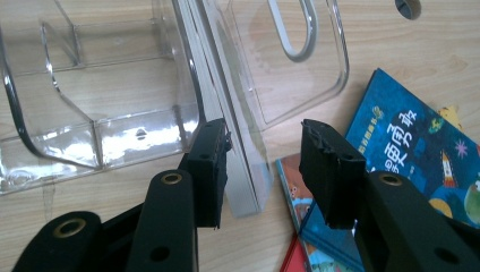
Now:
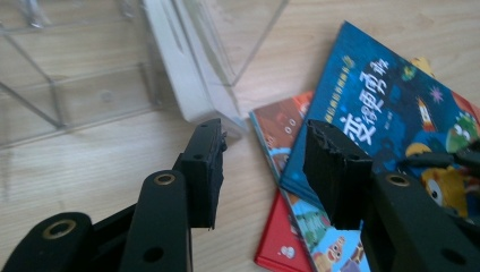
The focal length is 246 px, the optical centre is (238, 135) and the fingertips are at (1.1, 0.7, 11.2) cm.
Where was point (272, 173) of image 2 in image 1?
[293, 221]
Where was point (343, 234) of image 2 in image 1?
out of view
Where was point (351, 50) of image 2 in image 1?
[381, 100]
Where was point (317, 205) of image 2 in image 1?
[332, 256]
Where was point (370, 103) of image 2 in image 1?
[394, 156]
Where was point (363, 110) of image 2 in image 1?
[387, 164]
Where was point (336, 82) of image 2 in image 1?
[364, 134]
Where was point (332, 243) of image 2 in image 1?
out of view
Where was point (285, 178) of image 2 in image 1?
[306, 230]
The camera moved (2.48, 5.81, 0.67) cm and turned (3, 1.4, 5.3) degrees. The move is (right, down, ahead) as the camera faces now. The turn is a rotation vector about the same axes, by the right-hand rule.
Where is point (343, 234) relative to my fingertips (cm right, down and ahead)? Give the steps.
Match in image 1: out of view, so can't triangulate
Estimated depth ≈ 23.4 cm
Right of the camera = (x − centre x) × depth ÷ focal length = (343 − 238) × 23.4 ÷ 246 = 10.0 cm
Down from the camera = (y − centre y) × depth ÷ focal length = (234 − 135) × 23.4 ÷ 246 = 9.4 cm
From the fingertips = (right, down, depth) − fingertips = (10.0, 9.4, 23.4) − (1.1, 0.7, 11.2) = (8.9, 8.7, 12.2) cm
Would closing now pinch that exact spot? no
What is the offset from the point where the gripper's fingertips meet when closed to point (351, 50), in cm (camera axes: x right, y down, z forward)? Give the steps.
Match in image 1: (381, 100)
Lens distortion: small
Without the rotation = (381, 100) rotated by (-3, -1.4, -5.3) degrees = (369, 101)
Disparity in y = 101 − 50 = 51 px
Pixels from centre = 101 − 135 = -34 px
Depth = (focal length × move down − pixels from centre × move ahead) ÷ disparity = (246 × 5.81 − (-34) × 0.67) ÷ 51 = (1429.26 − (-22.78)) ÷ 51 = 1452.04 ÷ 51 = 28.5 cm
Right of the camera = (x − centre x) × depth ÷ focal length = (351 − 238) × 28.5 ÷ 246 = 13.1 cm
Down from the camera = (y − centre y) × depth ÷ focal length = (50 − 135) × 28.5 ÷ 246 = -9.8 cm
From the fingertips = (right, down, depth) − fingertips = (13.1, -9.8, 28.5) − (1.1, 0.7, 11.2) = (12.0, -10.5, 17.3) cm
Would closing now pinch that exact spot? no
